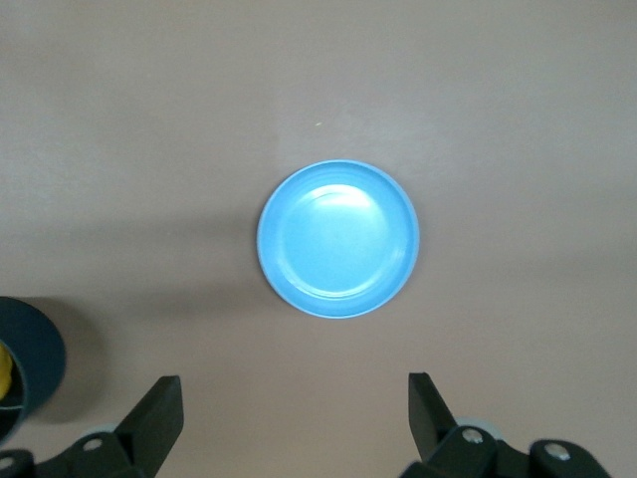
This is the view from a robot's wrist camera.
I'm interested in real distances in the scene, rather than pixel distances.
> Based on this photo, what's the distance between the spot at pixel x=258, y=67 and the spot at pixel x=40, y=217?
About 32.3cm.
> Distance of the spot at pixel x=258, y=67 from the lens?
About 45.8cm.
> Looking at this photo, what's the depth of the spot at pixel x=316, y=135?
About 47.4cm.
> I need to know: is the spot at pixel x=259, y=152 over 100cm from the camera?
No.
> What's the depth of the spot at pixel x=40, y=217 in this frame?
About 46.8cm.
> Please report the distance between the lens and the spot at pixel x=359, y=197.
About 47.9cm.
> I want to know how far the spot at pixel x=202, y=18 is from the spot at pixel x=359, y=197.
About 28.0cm.
